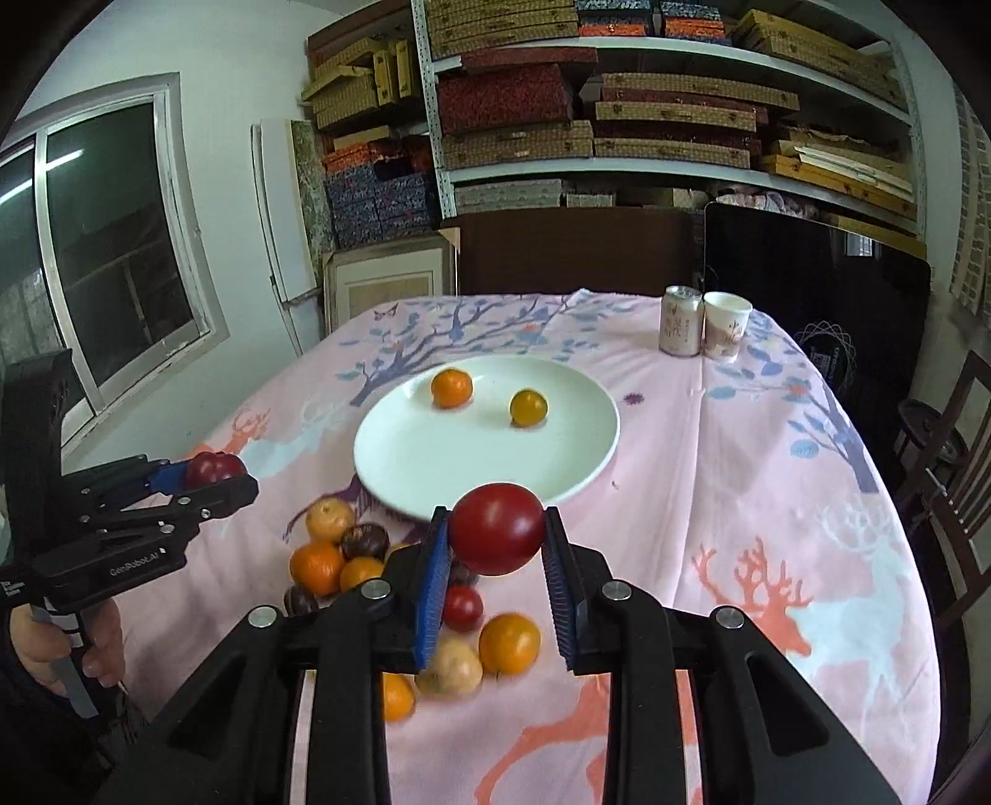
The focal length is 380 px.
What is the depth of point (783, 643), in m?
0.168
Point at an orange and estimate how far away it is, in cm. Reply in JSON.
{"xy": [511, 638], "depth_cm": 19.4}
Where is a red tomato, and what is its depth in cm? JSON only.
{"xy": [497, 524], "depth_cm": 10.8}
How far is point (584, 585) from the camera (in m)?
0.078
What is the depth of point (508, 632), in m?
0.197
